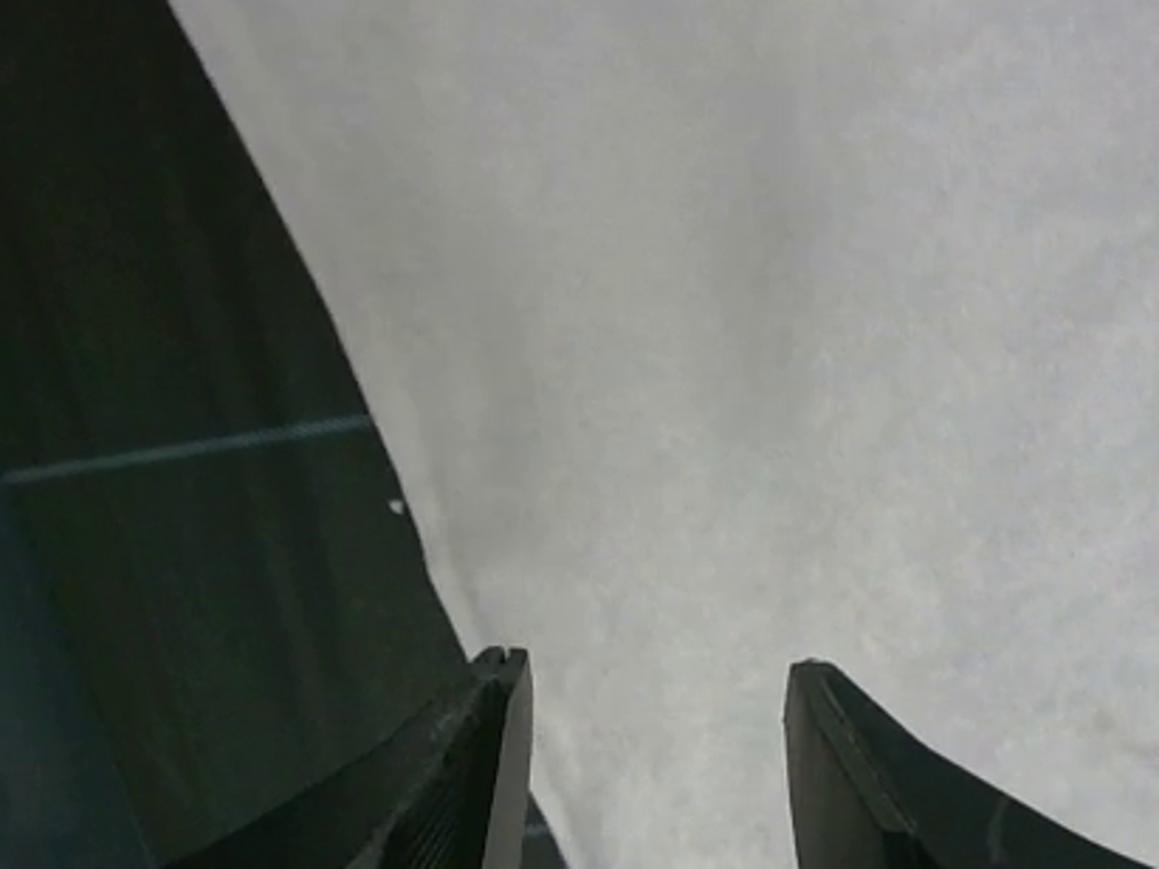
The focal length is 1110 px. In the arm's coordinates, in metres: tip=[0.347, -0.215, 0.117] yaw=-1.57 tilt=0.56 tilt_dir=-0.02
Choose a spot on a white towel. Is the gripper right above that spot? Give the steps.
White towel: at (1002, 286)
Going straight down, the gripper lands at: (656, 486)
Offset right in the image ≈ 0.072 m
Offset up in the image ≈ 0.043 m
Image right, in the arm's axes = (cos(yaw), sin(yaw)) = (cos(-1.57), sin(-1.57)) = (0.001, -1.000)
Image up, in the arm's axes = (-sin(yaw), cos(yaw)) = (1.000, 0.001)
Move = offset right × image right + offset up × image up = 0.072 × (0.001, -1.000) + 0.043 × (1.000, 0.001) = (0.043, -0.072) m
Goal = tip + move = (0.347, -0.215) + (0.043, -0.072) = (0.390, -0.287) m
Length of the move = √(0.043² + (-0.072)²) = 0.084 m
Lined up (within 0.02 m)? 0.084 ≥ 0.02, so no
